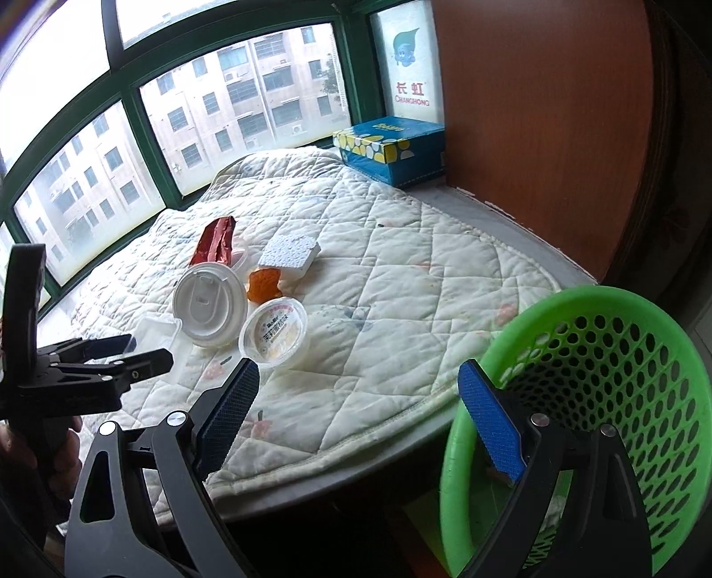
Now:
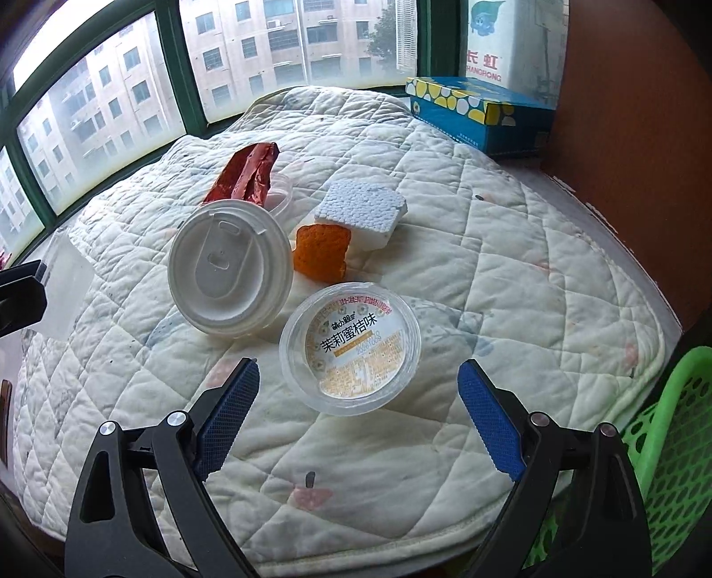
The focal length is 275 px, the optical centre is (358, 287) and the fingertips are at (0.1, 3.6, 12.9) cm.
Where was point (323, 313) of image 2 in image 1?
[262, 319]
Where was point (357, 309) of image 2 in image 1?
[278, 313]
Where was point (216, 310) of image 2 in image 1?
[205, 330]
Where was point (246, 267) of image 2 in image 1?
[219, 301]
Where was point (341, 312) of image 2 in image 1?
[271, 317]
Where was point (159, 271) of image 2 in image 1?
[165, 317]
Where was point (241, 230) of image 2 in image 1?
[213, 280]
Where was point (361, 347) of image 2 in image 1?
[282, 333]
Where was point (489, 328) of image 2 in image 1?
[372, 314]
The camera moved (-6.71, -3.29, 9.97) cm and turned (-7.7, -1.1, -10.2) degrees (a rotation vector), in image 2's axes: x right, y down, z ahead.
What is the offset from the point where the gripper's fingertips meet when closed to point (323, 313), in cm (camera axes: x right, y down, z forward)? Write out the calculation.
Same point in image 1: (262, 319)
Lens distortion: too large to triangulate
Estimated depth ≈ 14.5 cm
Right of the camera = (x - centre x) * depth / focal length = (323 - 358) * 14.5 / 275 = -1.8 cm
Down from the camera = (y - centre y) * depth / focal length = (313 - 287) * 14.5 / 275 = 1.4 cm
From the fingertips = (right, down, depth) - fingertips = (-1.8, 1.4, 14.5) - (0.1, 3.6, 12.9) = (-1.9, -2.2, 1.6) cm
Between the fingers? no
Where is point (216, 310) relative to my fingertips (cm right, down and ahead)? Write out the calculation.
Same point in image 1: (205, 330)
Lens distortion: noticeable, but triangulation still works here
Corrected for the turn = (205, 330) rotated by (7.7, 1.1, 10.2) degrees = (211, 266)
Disparity in y = 266 - 310 = -44 px
Pixels from centre = 266 - 287 = -21 px
Depth = (focal length * move down - pixels from centre * move ahead) / disparity = (275 * (-3.29) - (-21) * 9.97) / (-44) = (-904.75 - (-209.37)) / (-44) = -695.38 / (-44) = 15.8 cm
Right of the camera ≈ -9.0 cm
Down from the camera ≈ 1.4 cm
From the fingertips = (right, down, depth) - fingertips = (-9.0, 1.4, 15.8) - (0.1, 3.6, 12.9) = (-9.1, -2.2, 2.9) cm
Between the fingers? no
